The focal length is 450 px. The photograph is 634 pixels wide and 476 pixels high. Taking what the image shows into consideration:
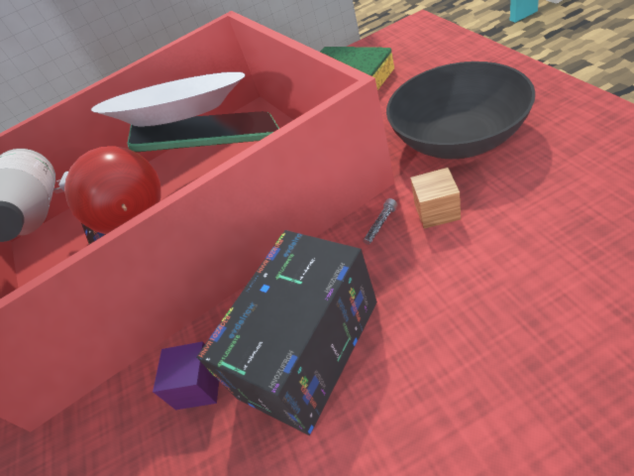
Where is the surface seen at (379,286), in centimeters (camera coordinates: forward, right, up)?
(38.9, 5.4, -4.1)

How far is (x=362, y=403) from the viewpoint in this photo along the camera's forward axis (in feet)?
1.072

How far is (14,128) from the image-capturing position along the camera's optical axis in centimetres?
51.7

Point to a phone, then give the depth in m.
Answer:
[202, 131], 0.461 m

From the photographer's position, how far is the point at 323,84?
0.453m

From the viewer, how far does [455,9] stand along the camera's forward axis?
2.160 metres

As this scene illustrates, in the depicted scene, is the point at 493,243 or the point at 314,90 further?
the point at 314,90

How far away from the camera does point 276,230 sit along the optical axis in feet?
1.360

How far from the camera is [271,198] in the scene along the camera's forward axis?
392 millimetres

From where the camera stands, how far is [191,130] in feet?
1.518

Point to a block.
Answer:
(436,197)

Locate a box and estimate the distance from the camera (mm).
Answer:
[293,328], 297 mm

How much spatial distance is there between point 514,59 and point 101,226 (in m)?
0.506

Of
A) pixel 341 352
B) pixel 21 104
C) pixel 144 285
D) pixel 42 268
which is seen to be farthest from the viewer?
pixel 21 104

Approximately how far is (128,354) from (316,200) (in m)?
0.215

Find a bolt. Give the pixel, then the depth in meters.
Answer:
(380, 220), 0.427 meters

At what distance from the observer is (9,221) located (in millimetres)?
358

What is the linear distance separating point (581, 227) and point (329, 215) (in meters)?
0.217

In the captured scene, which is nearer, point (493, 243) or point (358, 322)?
point (358, 322)

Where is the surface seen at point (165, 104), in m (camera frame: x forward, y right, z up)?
(0.409, -0.136, 0.120)

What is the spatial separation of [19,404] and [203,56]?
0.438 metres
